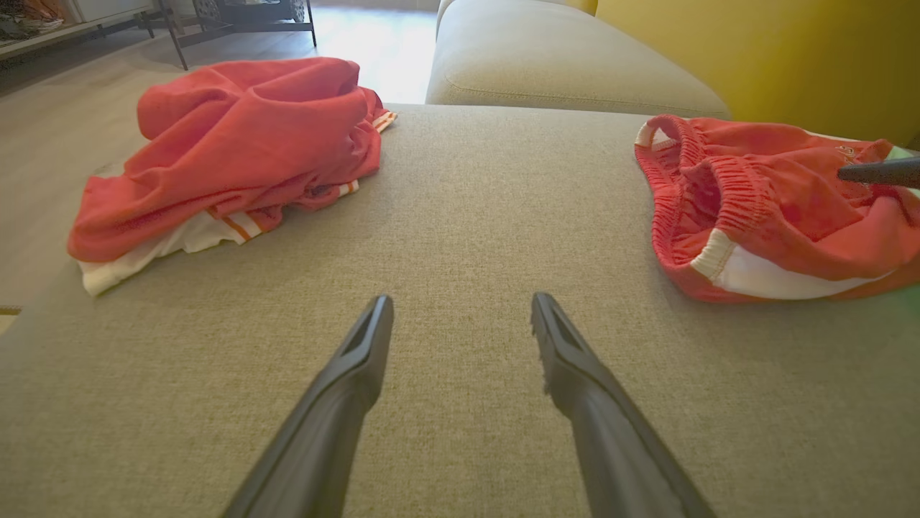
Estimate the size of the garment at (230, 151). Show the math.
Real size ≈ 24.1 cm
Endpoints: (79, 211), (376, 95)
Size in the image = √((376 - 79)² + (211 - 95)²) = 319 px
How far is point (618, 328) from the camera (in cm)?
18.4
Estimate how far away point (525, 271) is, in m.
0.206
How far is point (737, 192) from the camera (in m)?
0.167
